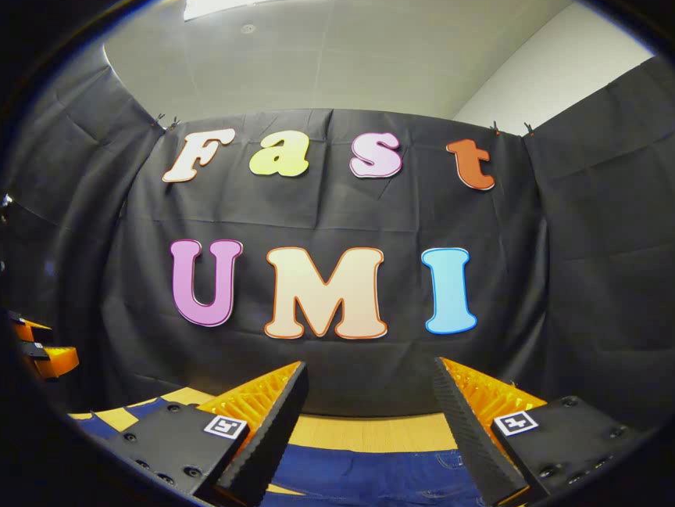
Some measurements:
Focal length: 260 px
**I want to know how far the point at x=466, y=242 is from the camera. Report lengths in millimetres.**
718

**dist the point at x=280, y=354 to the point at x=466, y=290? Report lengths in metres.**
0.600

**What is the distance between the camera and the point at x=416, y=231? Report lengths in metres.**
0.723

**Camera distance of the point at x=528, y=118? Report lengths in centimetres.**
81.9

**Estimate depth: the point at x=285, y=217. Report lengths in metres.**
0.726

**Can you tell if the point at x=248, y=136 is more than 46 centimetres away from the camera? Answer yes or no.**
yes

